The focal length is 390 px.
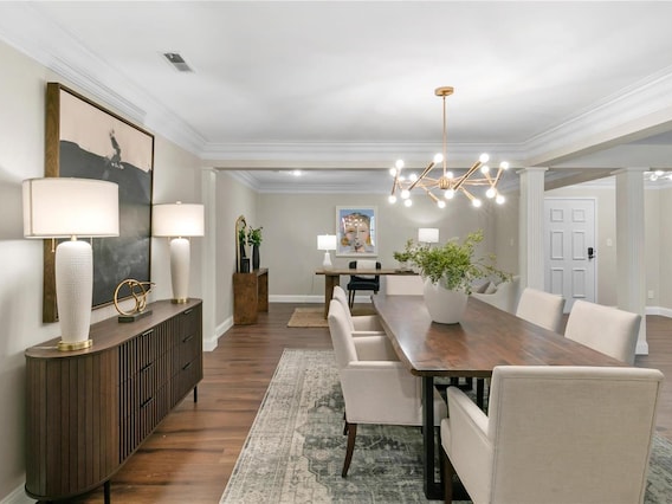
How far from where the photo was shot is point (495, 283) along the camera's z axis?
509 cm

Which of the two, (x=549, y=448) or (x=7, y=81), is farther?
(x=7, y=81)

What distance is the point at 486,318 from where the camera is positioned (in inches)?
108

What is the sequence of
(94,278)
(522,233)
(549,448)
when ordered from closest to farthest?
(549,448) → (94,278) → (522,233)

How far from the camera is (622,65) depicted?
2.52 metres

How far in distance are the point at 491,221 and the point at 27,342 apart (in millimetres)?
7546

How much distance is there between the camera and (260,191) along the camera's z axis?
7843 millimetres

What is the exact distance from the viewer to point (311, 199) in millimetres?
7881

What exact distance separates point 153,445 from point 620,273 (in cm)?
489

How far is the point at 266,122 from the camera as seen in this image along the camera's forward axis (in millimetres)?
3738

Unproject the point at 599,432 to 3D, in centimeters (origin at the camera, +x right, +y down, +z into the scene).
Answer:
(85, 58, 125)

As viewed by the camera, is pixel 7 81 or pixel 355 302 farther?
pixel 355 302

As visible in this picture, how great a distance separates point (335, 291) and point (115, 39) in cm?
211

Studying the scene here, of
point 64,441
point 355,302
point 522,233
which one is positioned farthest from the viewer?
point 355,302

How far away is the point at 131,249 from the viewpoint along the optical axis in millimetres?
2833

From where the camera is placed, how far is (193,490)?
6.69 feet

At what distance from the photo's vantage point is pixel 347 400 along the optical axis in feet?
6.78

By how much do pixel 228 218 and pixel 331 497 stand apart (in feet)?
14.8

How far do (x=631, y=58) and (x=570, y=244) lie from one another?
207 inches

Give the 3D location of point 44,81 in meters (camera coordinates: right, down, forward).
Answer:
(-1.48, -0.87, 2.05)

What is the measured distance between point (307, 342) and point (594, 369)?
3.89 metres

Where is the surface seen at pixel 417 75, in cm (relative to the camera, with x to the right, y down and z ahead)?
(55, -120, 266)
